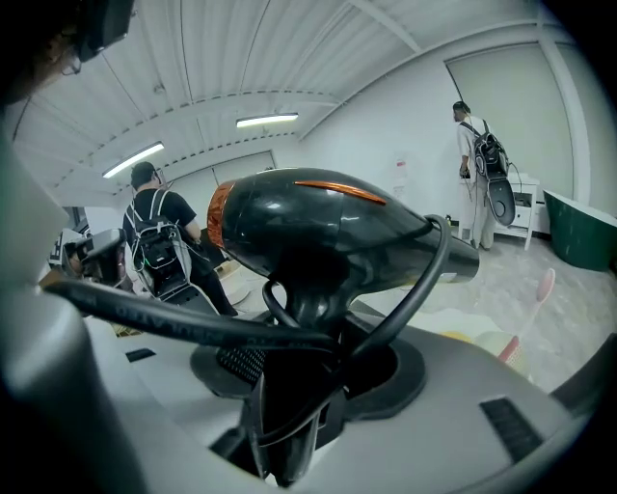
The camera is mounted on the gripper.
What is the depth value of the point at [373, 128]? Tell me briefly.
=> 7.1 feet from the camera.
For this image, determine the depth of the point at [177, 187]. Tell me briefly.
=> It's roughly 9.6 feet from the lens.
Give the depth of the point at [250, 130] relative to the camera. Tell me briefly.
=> 9.3 feet or so.
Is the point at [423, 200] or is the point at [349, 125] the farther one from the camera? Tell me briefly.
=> The point at [349, 125] is the farther one.
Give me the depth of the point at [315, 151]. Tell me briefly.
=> I'd estimate 12.2 feet.
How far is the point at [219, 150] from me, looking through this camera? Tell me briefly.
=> 10.1 feet, roughly.
